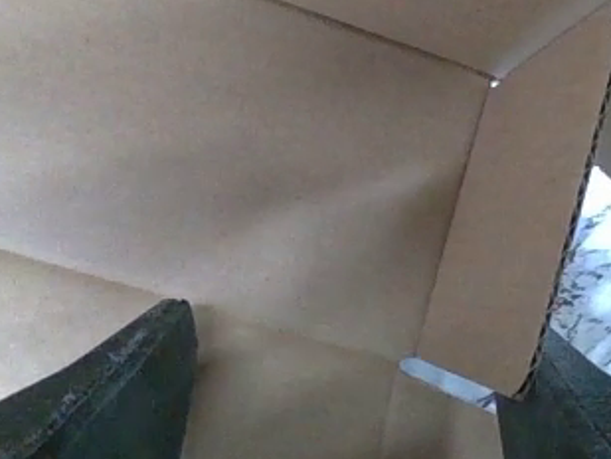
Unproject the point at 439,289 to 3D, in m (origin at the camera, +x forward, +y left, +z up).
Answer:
(0.161, -0.026, -0.011)

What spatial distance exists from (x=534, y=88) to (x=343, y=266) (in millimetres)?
49

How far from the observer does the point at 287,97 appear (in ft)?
0.54

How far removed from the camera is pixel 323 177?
164mm

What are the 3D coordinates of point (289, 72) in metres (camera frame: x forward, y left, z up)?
(0.163, 0.003, 0.030)

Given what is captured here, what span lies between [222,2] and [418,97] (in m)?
0.04

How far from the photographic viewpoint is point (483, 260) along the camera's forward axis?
14.3cm

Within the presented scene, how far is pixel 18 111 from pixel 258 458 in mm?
76

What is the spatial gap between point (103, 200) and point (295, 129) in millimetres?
37

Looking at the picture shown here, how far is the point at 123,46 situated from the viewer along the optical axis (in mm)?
160

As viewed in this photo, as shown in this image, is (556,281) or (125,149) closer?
(556,281)

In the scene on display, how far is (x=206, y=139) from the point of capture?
0.16 metres

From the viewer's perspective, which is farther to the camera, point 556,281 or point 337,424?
point 337,424

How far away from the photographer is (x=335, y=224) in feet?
0.54

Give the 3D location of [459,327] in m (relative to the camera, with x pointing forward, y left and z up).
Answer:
(0.145, -0.027, -0.017)

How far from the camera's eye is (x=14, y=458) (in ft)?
0.28

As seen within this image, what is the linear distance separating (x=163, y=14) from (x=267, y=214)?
0.137ft

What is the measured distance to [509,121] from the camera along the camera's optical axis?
0.497ft

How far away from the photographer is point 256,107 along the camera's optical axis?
16.3 centimetres

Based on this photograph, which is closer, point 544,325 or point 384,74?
point 544,325

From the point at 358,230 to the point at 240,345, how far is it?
0.03 metres
